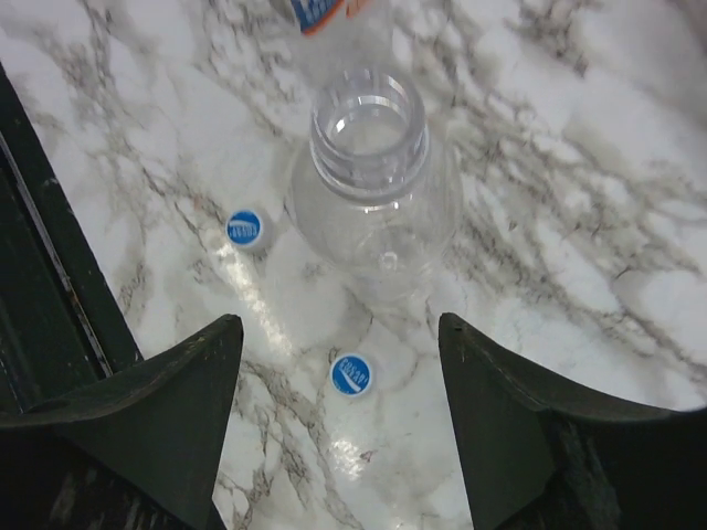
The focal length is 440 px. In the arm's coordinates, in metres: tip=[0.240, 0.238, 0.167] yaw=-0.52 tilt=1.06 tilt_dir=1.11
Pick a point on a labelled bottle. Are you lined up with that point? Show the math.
Labelled bottle: pixel (337, 35)
Spot straight below the gripper: (373, 336)
Offset right in the image ≈ -0.011 m
Offset up in the image ≈ 0.170 m
Image right, in the arm's axes = (cos(yaw), sin(yaw)) = (cos(-0.52), sin(-0.52)) = (0.868, -0.497)
Image up, in the arm's axes = (-sin(yaw), cos(yaw)) = (0.497, 0.868)
Move = offset right · image right + offset up · image up = -0.011 · (0.868, -0.497) + 0.170 · (0.497, 0.868) = (0.075, 0.153) m
Goal = tip + move = (0.240, 0.238) + (0.075, 0.153) = (0.315, 0.391) m
Distance to move = √(0.075² + 0.153²) = 0.170 m
Lined up (within 0.02 m)? 0.170 ≥ 0.02, so no
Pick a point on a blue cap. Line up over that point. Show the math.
Blue cap: pixel (349, 374)
Spot straight below the gripper: (373, 336)
Offset right in the image ≈ -0.015 m
Offset up in the image ≈ -0.025 m
Image right, in the arm's axes = (cos(yaw), sin(yaw)) = (cos(-0.52), sin(-0.52)) = (0.868, -0.497)
Image up, in the arm's axes = (-sin(yaw), cos(yaw)) = (0.497, 0.868)
Move = offset right · image right + offset up · image up = -0.015 · (0.868, -0.497) + (-0.025) · (0.497, 0.868) = (-0.025, -0.014) m
Goal = tip + move = (0.240, 0.238) + (-0.025, -0.014) = (0.215, 0.224) m
Distance to move = √((-0.025)² + (-0.014)²) = 0.029 m
Lined up already (within 0.02 m)? 0.029 ≥ 0.02, so no
